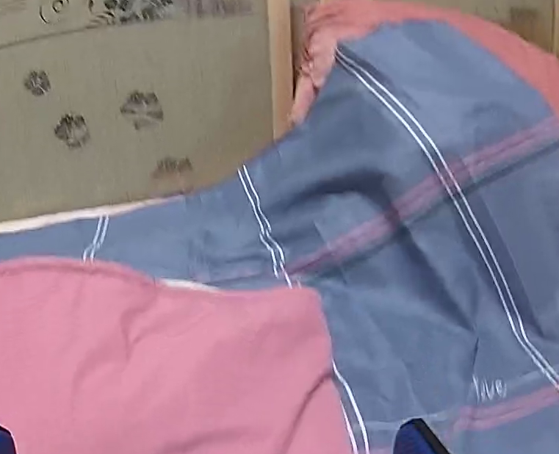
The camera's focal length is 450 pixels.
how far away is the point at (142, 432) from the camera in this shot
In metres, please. 0.308 m
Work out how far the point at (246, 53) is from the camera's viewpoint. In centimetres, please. 96.7 cm
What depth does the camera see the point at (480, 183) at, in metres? 0.557 m
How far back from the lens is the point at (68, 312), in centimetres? 39.0 cm
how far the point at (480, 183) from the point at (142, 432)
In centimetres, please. 49.6 cm
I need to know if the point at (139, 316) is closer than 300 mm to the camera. no
